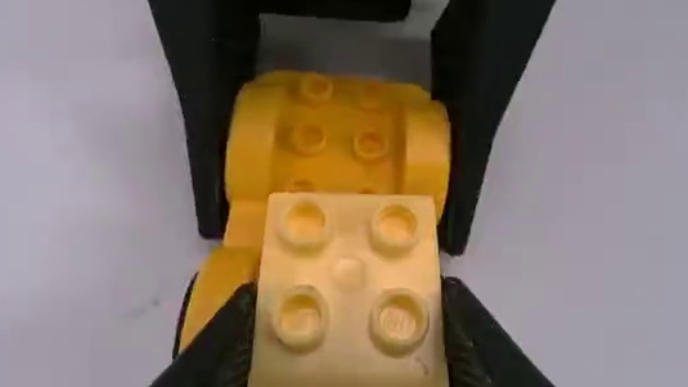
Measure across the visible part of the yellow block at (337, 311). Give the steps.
True span ≈ 3.1 cm
Edge pixels: (257, 311), (440, 311)
Apparent span = 440 - 257 = 183 px
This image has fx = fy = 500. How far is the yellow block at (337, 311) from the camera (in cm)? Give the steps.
Distance = focal length × true span / apparent span = 500 × 3.1 / 183 = 8.5 cm
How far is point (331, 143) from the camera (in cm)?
12.4
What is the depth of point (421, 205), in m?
0.094
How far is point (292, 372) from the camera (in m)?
0.079
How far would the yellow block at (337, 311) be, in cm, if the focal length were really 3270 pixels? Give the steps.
Distance = focal length × true span / apparent span = 3270 × 3.1 / 183 = 55.4 cm
